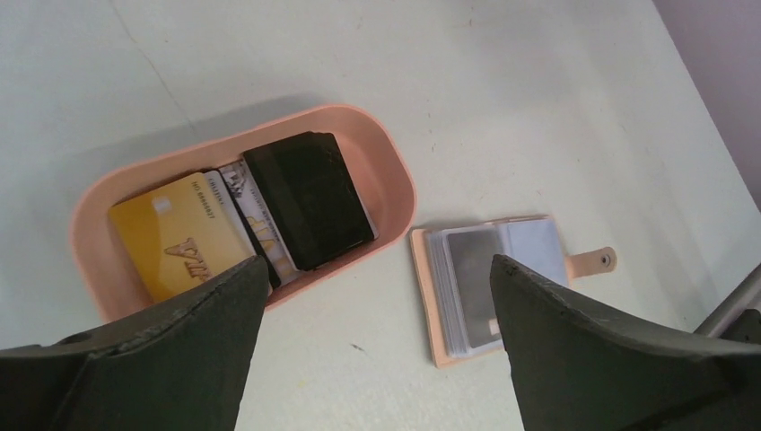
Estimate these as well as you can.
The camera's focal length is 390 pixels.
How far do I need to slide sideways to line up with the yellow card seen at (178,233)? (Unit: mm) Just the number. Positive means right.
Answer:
-117
